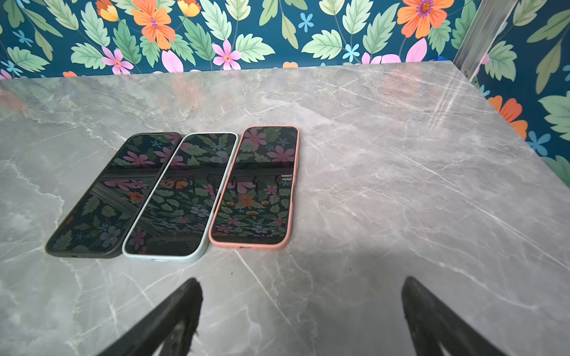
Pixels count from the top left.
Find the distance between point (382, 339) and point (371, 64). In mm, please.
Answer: About 395 mm.
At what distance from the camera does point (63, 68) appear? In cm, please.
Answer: The camera is 46.5 cm from point (63, 68).
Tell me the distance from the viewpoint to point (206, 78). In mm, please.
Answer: 394 mm.
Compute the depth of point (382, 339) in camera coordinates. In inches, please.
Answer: Maybe 5.3 in.
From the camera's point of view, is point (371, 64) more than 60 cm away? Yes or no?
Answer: no
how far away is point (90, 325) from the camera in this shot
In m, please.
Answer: 0.163 m from the camera.
